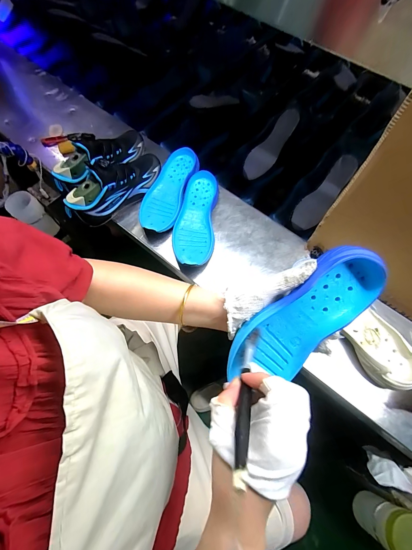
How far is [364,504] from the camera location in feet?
1.67

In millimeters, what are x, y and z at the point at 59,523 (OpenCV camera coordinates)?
(-83, 141, 145)

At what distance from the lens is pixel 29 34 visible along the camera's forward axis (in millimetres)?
869

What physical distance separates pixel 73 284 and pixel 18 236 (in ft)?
0.23

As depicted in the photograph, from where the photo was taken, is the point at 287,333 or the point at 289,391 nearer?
the point at 289,391

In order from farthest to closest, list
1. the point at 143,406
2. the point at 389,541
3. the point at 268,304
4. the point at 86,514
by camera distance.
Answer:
the point at 389,541, the point at 268,304, the point at 143,406, the point at 86,514

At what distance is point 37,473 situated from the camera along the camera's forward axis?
0.17 meters

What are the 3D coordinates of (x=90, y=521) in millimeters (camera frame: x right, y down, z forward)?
(-73, 155, 161)

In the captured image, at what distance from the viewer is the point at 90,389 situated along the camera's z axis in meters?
0.18

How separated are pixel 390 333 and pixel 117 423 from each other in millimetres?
501

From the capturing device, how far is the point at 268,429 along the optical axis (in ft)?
0.69

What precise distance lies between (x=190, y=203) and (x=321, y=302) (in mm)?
386

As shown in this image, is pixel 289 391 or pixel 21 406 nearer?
pixel 21 406

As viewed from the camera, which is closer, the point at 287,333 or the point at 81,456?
the point at 81,456

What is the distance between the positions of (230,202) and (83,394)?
533 millimetres

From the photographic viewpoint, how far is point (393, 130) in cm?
31.8

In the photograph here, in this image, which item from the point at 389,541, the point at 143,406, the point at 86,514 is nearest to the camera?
the point at 86,514

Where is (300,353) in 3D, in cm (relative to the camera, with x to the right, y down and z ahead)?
(11.9, 9.8, 32.2)

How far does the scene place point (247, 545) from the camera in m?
0.20

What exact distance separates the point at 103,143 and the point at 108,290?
0.45m

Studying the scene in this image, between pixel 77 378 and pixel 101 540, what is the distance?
4.02 inches

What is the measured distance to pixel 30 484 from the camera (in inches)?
6.62

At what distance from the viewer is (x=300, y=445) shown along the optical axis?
8.60 inches
